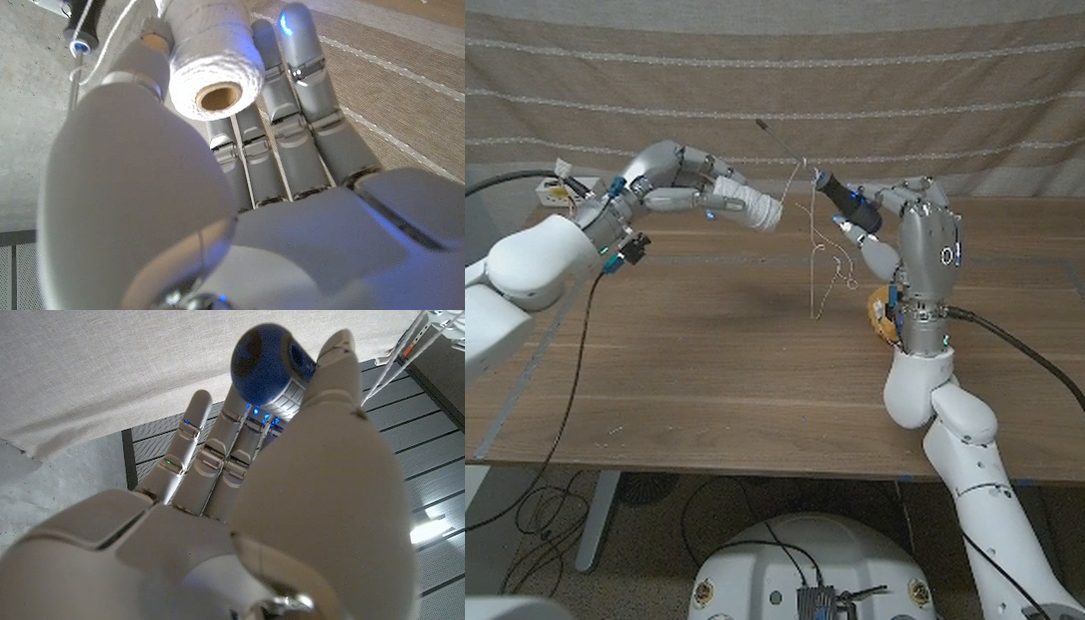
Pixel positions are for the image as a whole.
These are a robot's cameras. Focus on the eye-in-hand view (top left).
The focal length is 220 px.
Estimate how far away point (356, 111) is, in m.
0.46
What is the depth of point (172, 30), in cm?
11.6
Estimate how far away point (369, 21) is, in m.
0.47
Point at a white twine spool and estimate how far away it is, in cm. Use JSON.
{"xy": [208, 44], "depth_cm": 10.4}
